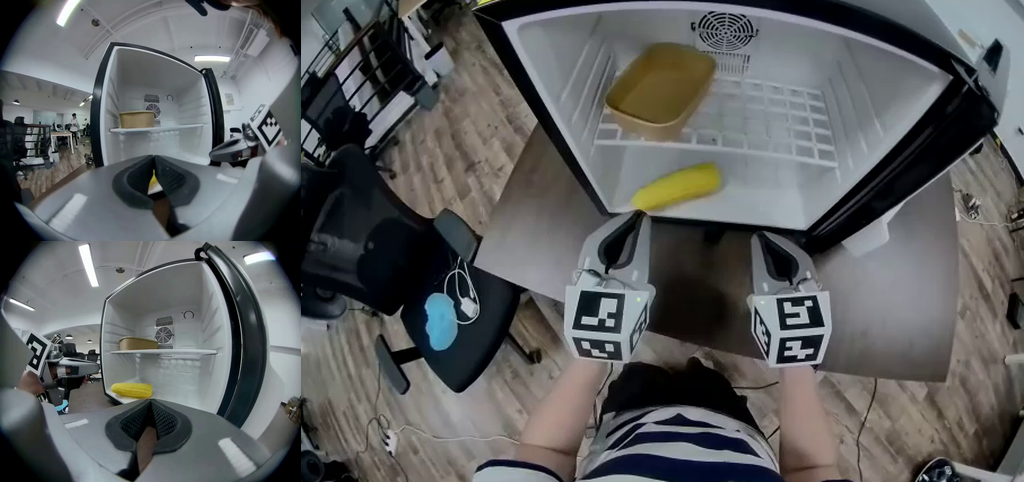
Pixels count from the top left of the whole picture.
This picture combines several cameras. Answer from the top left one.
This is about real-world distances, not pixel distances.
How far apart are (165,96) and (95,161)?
44.7 centimetres

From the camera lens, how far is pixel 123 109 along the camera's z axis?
0.340m

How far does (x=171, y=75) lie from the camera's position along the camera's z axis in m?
0.290

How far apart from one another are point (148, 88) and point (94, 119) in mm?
342

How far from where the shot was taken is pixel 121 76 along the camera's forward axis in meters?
0.265

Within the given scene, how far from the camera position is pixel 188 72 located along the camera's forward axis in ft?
0.869

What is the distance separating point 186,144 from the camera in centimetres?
37.5

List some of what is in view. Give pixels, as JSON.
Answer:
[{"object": "corn", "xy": [152, 182]}]

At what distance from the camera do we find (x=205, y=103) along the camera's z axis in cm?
26.9

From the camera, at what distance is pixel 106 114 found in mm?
146

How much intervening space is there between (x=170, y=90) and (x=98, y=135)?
44.1 cm

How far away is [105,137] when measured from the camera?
0.131 metres

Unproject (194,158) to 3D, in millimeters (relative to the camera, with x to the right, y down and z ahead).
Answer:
(214, 190, 301)

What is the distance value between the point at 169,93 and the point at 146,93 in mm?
157

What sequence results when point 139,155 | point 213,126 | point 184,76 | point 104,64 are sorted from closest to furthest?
point 104,64, point 213,126, point 184,76, point 139,155

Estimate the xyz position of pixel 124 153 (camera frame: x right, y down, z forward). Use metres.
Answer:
(-0.139, 0.170, 0.327)

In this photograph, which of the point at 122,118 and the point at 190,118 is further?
the point at 190,118

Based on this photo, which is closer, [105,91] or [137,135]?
[105,91]
